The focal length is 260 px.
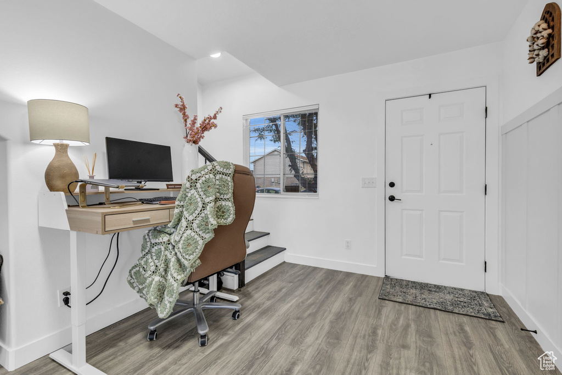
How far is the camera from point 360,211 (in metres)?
2.95

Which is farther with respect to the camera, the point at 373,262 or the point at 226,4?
the point at 373,262

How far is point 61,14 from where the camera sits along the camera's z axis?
1642 mm

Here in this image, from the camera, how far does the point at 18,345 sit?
4.79ft

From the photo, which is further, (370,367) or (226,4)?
(226,4)

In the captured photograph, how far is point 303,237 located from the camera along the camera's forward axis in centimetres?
330

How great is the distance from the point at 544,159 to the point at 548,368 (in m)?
1.16

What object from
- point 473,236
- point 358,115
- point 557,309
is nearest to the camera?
point 557,309

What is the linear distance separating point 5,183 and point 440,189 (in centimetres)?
332

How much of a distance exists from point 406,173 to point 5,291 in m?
3.21

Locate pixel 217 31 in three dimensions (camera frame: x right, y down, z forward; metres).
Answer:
(-0.53, -1.30, 2.18)

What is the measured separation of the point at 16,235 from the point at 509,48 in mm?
3762

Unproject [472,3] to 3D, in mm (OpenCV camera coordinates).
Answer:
(1349, -1297, 1842)

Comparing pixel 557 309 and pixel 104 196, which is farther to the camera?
pixel 104 196

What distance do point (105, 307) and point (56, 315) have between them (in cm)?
29

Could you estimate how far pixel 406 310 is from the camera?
210cm

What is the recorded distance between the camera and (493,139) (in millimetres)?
2391

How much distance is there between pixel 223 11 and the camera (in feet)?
6.34

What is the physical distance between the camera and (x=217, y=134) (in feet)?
12.6

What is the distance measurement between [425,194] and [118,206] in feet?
8.73

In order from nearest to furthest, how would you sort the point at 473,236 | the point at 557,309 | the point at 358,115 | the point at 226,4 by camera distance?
1. the point at 557,309
2. the point at 226,4
3. the point at 473,236
4. the point at 358,115

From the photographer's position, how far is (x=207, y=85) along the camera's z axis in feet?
13.0

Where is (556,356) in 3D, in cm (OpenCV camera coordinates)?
(149, 91, 142)
